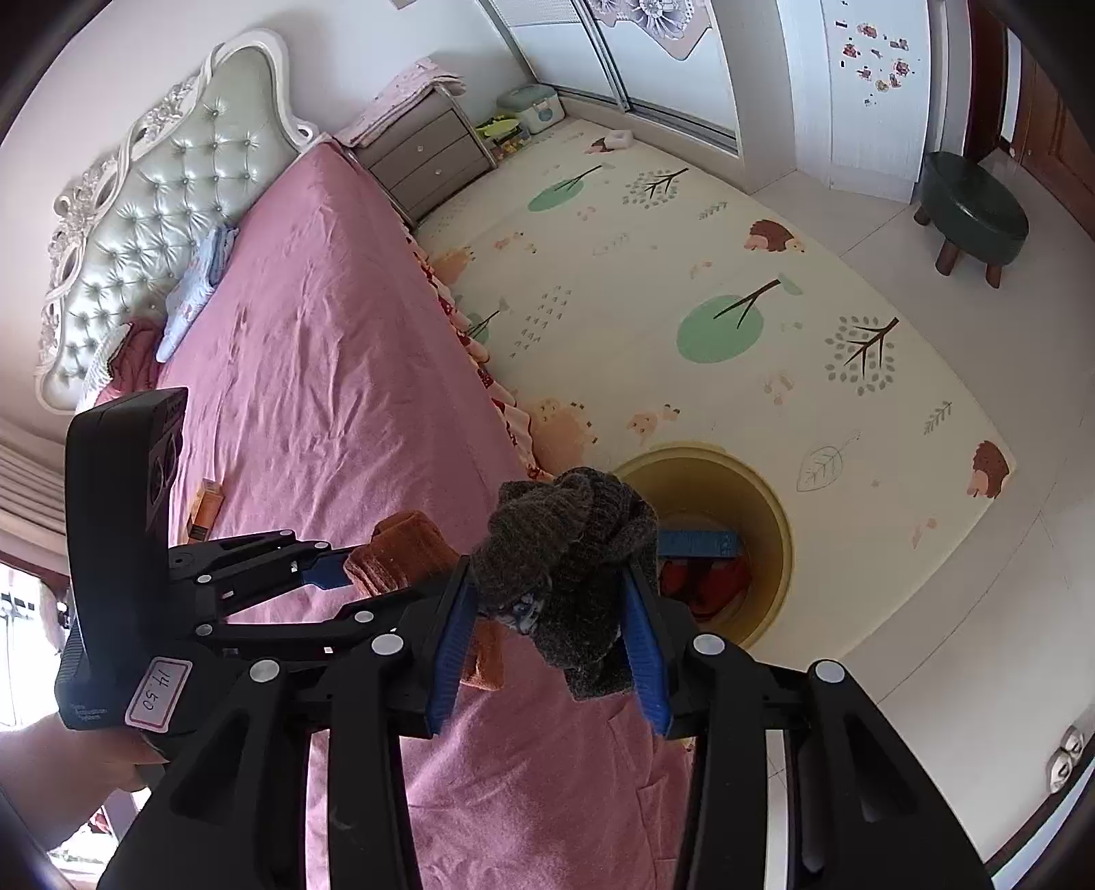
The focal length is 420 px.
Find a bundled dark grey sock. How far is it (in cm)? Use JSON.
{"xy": [567, 540], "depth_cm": 10.8}
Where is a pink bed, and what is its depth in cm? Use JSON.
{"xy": [328, 341], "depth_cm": 48.2}
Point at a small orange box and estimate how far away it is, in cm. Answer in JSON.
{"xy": [204, 511], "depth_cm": 47.3}
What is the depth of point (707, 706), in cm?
6.1
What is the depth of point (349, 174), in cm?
93.8
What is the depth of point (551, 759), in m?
0.241
